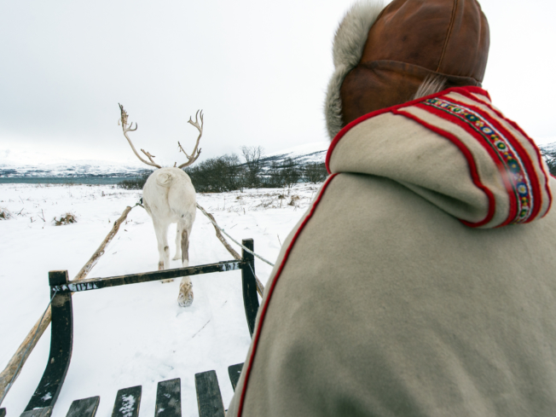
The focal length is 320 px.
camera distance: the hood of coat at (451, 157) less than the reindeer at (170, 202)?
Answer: Yes
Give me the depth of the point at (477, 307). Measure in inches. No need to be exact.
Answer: 22in
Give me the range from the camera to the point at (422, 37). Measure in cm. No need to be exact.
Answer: 71cm
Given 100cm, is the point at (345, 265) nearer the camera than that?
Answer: Yes
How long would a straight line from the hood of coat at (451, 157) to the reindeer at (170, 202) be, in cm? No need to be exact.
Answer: 254cm
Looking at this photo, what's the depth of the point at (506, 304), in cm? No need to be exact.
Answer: 55cm
